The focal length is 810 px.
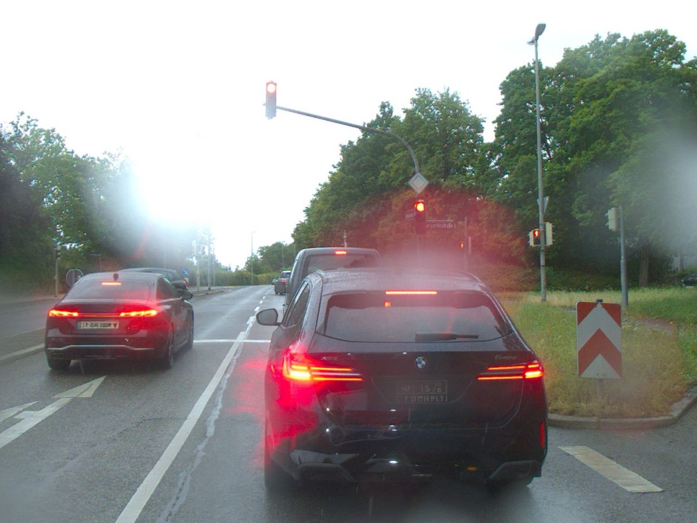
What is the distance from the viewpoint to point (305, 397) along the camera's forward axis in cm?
479

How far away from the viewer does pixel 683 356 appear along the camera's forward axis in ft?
34.1

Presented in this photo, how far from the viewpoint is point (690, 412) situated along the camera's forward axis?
8297 mm

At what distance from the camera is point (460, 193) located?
64.6 m

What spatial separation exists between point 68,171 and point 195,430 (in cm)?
6639

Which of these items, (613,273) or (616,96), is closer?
(616,96)

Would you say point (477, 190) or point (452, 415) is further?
point (477, 190)

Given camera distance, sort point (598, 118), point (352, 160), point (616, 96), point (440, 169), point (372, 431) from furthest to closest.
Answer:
point (352, 160) → point (440, 169) → point (598, 118) → point (616, 96) → point (372, 431)

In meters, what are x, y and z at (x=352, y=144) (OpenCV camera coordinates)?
(0.37, -9.66, 70.07)

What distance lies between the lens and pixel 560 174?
152ft

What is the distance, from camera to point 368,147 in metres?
69.5

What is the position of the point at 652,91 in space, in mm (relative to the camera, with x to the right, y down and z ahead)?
(15818, -8434, 42650)

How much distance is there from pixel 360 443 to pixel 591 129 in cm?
4597

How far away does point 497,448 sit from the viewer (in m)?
4.93

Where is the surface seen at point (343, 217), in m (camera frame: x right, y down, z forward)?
(-0.39, -3.50, 66.91)

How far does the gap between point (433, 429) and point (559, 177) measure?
4368 centimetres

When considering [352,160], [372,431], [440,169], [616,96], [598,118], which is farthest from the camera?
[352,160]

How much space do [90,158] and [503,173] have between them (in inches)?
1436

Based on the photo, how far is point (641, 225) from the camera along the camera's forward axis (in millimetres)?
21514

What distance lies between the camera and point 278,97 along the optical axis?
19.8 metres

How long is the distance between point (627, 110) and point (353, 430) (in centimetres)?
4603

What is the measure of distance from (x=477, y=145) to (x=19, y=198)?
34.1m

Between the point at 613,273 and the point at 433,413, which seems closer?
the point at 433,413
